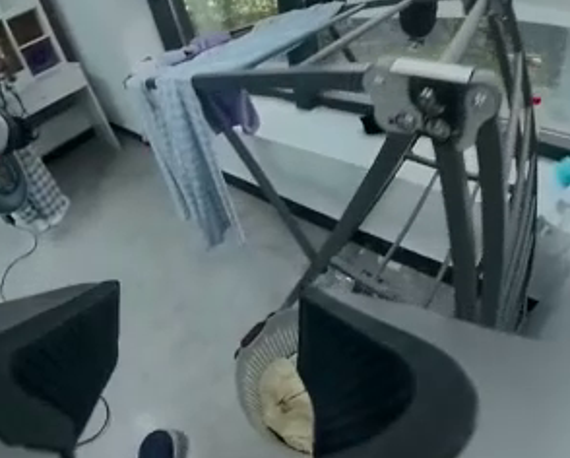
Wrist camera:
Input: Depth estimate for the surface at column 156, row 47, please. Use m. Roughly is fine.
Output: 1.4
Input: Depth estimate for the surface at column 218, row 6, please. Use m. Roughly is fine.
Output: 1.1
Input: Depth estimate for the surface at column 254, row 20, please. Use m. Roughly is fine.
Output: 1.1
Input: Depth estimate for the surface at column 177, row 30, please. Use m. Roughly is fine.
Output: 1.4
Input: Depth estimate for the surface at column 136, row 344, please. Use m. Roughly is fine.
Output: 1.0
